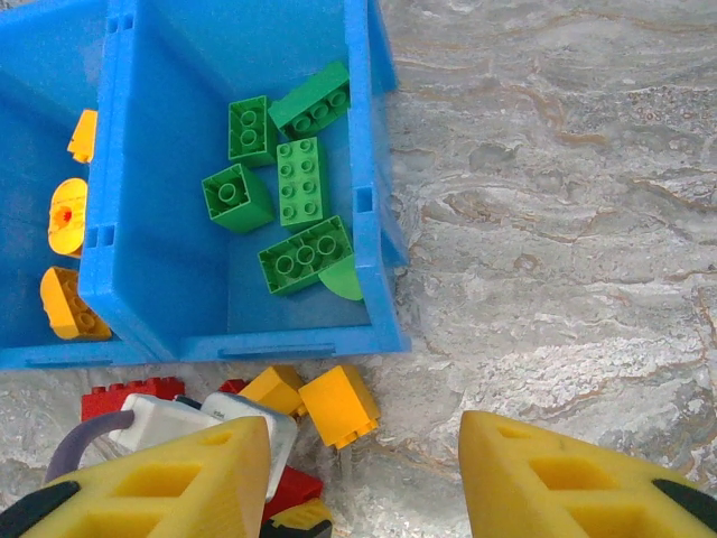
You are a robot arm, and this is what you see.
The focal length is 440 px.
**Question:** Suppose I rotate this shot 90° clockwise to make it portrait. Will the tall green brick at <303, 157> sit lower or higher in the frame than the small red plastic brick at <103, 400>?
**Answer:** lower

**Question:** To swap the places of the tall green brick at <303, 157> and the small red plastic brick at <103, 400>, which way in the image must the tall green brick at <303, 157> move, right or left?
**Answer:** left

